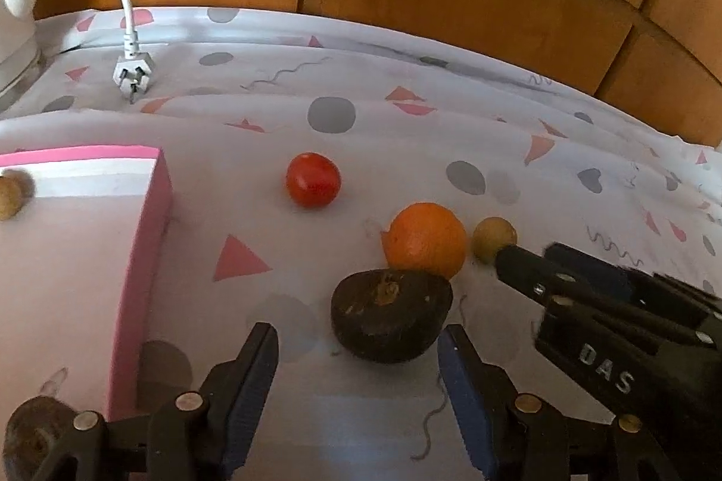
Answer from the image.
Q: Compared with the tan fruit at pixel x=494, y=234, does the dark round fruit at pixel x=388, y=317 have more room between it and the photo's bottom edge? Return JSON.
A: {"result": "no"}
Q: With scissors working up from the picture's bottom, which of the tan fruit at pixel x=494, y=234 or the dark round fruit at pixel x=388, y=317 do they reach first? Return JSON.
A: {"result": "the dark round fruit"}
